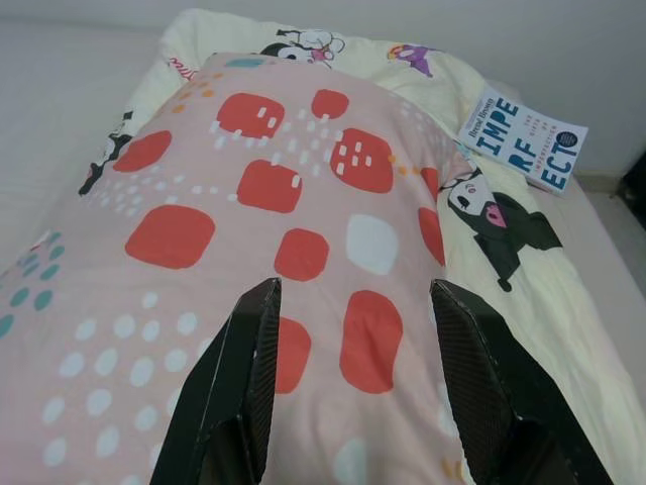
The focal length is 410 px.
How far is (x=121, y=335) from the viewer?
0.251 metres

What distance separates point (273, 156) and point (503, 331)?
30.8 cm

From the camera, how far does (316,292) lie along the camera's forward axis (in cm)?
28.5

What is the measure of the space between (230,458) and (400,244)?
287 millimetres

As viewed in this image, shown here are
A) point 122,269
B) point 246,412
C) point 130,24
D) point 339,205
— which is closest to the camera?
point 246,412

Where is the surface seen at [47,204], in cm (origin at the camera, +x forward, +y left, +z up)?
(51.0, 34.0, 4.4)

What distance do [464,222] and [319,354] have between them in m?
0.356

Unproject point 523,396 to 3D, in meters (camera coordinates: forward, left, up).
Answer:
(0.070, -0.034, -0.027)

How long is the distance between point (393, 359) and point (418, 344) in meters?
0.027

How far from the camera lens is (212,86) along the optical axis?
0.436m

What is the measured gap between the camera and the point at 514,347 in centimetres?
8.1

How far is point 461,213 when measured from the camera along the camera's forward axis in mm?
557

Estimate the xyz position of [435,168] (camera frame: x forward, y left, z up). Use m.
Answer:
(0.473, -0.130, 0.082)

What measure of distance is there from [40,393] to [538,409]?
0.856 feet

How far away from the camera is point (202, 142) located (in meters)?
0.369

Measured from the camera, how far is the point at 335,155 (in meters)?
0.385

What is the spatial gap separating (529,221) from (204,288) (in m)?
0.488

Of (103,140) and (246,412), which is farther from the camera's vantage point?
(103,140)

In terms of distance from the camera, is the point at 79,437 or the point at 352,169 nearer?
the point at 79,437

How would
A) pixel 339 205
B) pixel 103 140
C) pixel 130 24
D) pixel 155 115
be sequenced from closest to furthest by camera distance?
pixel 339 205, pixel 155 115, pixel 103 140, pixel 130 24

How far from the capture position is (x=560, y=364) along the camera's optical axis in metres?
0.431

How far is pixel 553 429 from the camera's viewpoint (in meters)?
0.065

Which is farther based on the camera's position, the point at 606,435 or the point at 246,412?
the point at 606,435
